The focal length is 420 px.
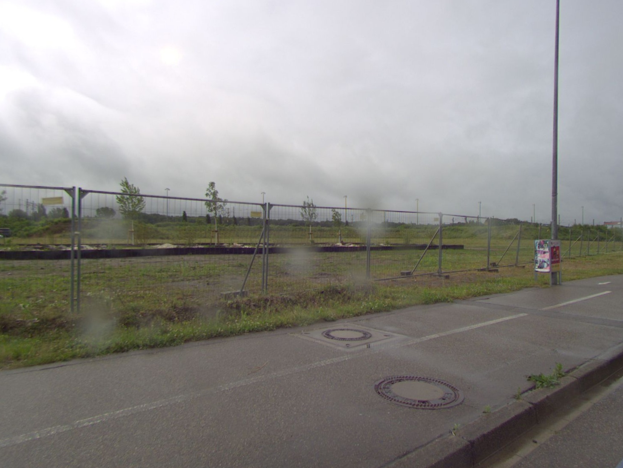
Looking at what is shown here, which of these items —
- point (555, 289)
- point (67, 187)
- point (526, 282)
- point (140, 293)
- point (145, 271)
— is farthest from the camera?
point (145, 271)

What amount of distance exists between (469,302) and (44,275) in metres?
12.7

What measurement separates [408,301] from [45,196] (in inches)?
242

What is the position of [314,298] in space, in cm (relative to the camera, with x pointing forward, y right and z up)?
(762, 5, -113)

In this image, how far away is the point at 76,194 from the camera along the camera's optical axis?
6109mm

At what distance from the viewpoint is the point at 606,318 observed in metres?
6.95

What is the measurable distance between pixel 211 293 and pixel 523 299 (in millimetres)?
6857

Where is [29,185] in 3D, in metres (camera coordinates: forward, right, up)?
(5.84, -3.90, 0.65)

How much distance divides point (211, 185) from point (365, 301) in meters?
31.4

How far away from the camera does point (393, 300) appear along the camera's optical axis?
26.1 feet

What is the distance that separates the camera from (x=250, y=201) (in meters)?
8.14

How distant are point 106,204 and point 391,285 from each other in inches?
266

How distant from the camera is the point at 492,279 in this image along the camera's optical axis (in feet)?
41.3

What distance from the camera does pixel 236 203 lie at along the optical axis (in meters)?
7.98

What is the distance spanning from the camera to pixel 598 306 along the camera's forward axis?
8.07 meters

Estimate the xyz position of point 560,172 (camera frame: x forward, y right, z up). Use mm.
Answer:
(12005, 7048, 1664)

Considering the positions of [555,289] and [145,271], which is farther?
[145,271]

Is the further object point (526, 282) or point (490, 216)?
point (490, 216)

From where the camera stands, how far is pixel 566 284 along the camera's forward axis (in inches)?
456

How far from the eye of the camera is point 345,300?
7.93 m

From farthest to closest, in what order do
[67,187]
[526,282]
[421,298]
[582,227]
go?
[582,227], [526,282], [421,298], [67,187]

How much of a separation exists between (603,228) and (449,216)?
2760 cm
